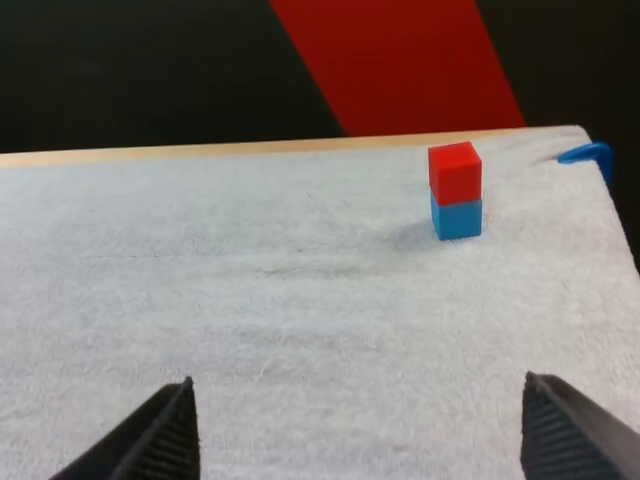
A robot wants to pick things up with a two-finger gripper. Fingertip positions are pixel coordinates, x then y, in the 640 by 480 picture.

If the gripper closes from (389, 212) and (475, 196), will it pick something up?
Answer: No

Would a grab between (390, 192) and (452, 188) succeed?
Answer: No

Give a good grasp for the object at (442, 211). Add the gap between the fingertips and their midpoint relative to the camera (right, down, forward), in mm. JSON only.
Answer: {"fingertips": [[420, 189], [487, 179]], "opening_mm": 61, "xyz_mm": [115, -59, 555]}

